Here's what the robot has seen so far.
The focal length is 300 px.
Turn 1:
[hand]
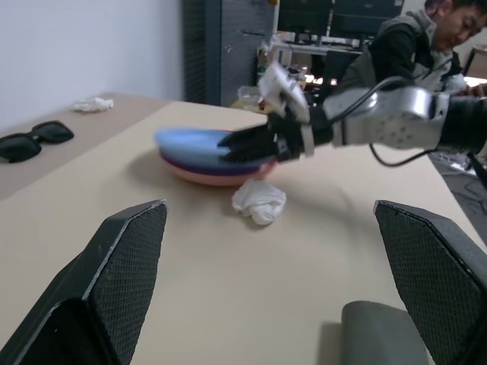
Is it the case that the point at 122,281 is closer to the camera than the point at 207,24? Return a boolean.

True

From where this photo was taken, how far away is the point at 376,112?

13.2 inches

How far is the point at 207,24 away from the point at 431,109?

35.4 inches

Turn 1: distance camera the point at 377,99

13.6 inches

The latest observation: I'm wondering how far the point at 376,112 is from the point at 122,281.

13.2 inches

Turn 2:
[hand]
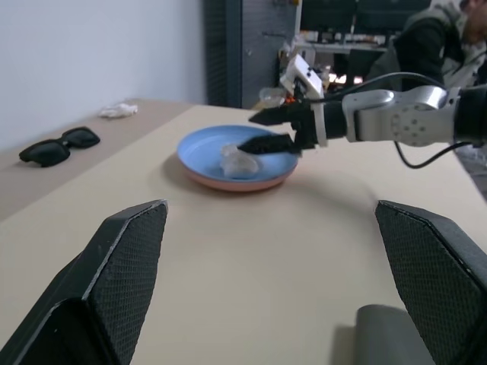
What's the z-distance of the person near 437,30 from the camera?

40.7 inches

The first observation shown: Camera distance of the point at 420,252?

3.0 inches

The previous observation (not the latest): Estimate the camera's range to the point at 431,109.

12.7 inches

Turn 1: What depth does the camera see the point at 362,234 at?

13.8 inches

